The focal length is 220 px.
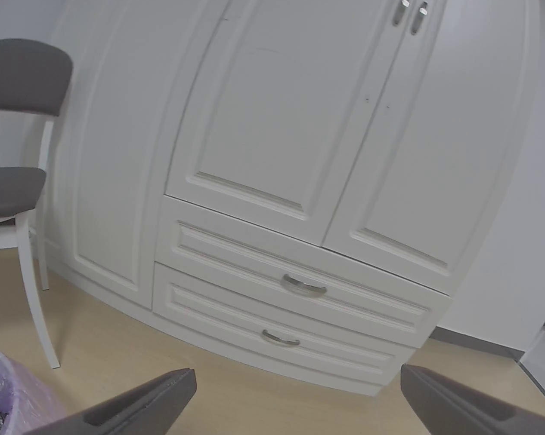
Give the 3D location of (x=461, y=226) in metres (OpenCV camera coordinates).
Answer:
(0.458, 0.003, 0.435)

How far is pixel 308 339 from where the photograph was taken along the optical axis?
1.790ft

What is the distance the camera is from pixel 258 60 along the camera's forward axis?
456 millimetres

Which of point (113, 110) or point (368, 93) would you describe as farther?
point (113, 110)

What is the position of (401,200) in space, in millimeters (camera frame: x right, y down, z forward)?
(287, -45, 456)

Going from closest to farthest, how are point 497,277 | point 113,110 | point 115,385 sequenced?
point 115,385 < point 113,110 < point 497,277

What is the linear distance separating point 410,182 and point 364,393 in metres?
0.680

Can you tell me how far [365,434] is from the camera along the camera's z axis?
41.8 cm

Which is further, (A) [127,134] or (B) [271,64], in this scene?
(A) [127,134]

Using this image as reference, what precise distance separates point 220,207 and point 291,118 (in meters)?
0.250

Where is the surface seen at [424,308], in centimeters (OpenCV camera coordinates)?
(40.3, 23.0, 47.7)

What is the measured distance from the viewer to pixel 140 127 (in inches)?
20.42

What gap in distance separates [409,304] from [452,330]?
3.404 feet

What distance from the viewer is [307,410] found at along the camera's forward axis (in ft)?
1.592

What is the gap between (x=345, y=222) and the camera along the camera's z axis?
1.586 ft

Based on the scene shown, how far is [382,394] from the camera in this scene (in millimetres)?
579

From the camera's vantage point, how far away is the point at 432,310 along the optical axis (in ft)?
1.550

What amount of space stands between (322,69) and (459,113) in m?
0.325

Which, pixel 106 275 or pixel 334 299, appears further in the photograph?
pixel 106 275

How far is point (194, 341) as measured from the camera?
2.027 ft

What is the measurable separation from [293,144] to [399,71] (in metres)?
0.291

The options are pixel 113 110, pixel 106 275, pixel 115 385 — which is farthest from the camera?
pixel 106 275

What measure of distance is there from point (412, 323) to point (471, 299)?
3.104 feet
